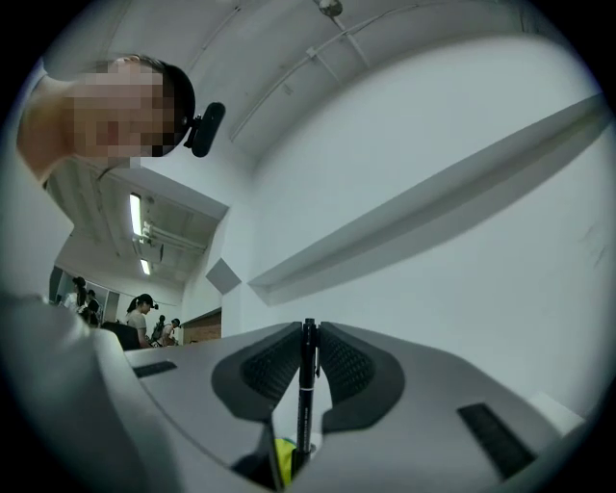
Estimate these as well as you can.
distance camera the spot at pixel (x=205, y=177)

about 1.06 metres

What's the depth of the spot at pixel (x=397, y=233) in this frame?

about 0.53 metres

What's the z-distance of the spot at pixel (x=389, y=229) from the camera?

about 0.55 metres

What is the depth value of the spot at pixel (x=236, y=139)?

about 1.47 metres

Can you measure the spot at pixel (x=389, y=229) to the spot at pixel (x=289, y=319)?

about 0.68 metres

